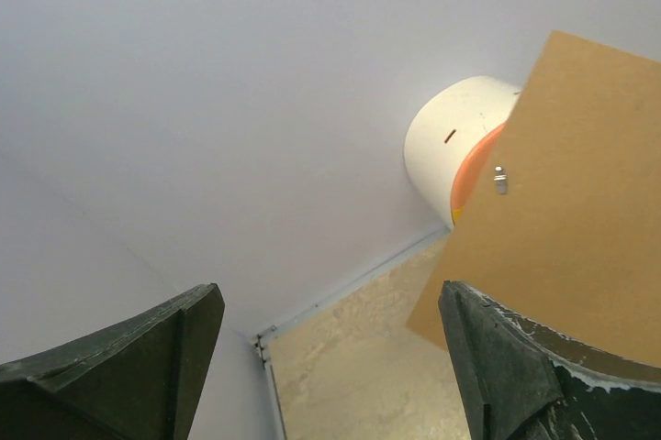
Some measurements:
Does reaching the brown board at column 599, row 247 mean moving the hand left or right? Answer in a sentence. Relative to the gripper, the brown board at column 599, row 247 is on the right.
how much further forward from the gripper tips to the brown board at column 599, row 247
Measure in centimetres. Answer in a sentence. The axial distance from the jaws to the brown board at column 599, row 247 is 11.6 centimetres.
